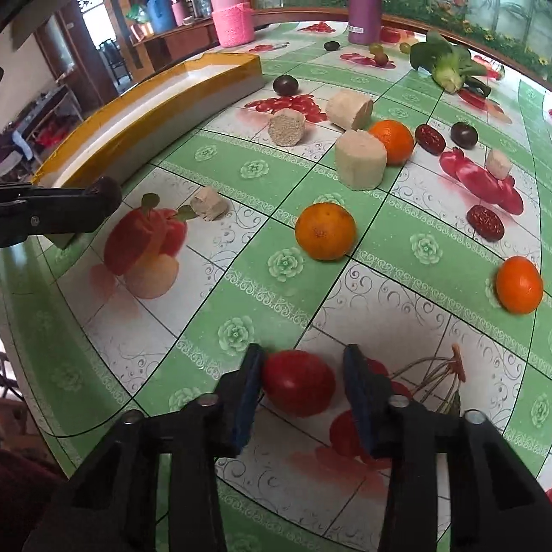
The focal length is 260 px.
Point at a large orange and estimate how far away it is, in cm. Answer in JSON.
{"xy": [324, 229], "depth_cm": 12.8}
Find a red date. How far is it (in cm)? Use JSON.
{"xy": [428, 136], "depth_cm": 17.2}
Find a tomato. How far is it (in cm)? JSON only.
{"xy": [298, 382], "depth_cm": 10.0}
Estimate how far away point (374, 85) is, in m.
0.236
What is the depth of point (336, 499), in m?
0.096
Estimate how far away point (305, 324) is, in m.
0.134
